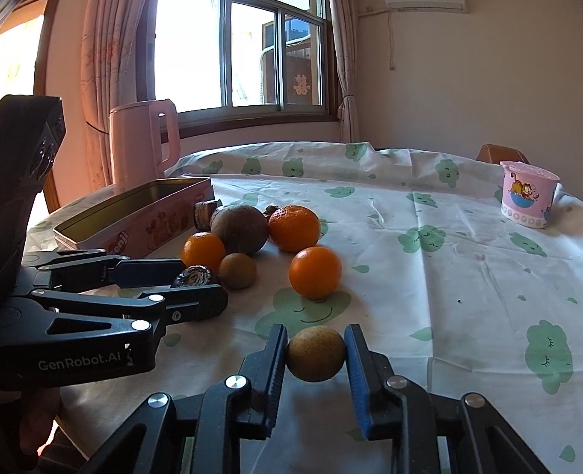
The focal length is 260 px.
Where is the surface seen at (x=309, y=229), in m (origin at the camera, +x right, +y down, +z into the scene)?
(0.014, -0.006, 0.217)

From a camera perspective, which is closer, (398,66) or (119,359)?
(119,359)

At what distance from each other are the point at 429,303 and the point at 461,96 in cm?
247.4

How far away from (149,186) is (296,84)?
2.036 metres

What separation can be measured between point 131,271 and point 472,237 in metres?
0.310

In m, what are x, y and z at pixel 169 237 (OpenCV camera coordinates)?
(-0.138, -0.003, 0.274)

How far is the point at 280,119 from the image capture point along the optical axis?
1780 millimetres

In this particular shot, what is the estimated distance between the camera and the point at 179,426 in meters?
0.056

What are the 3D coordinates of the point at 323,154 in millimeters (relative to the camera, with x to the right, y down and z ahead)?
(58, -158, 480)

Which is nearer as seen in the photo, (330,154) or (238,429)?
(238,429)

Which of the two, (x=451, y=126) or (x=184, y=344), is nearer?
(x=184, y=344)

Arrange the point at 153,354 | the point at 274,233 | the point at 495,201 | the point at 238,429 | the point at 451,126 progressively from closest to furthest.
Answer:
the point at 238,429
the point at 153,354
the point at 274,233
the point at 495,201
the point at 451,126

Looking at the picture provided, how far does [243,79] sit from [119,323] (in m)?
1.881

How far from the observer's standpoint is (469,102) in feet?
5.559

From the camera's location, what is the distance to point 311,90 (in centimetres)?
216.1

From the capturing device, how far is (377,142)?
7.892ft

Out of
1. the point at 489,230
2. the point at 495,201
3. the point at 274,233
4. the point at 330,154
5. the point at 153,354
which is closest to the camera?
the point at 153,354

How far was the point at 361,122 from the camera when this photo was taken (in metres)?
2.423

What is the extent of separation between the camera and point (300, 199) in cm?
36.3

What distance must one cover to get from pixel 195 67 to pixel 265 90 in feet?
2.055

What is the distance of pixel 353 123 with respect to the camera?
2.252 metres

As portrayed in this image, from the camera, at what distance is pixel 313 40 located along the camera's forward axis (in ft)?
6.383

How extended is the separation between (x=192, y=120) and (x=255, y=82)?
63.0 cm
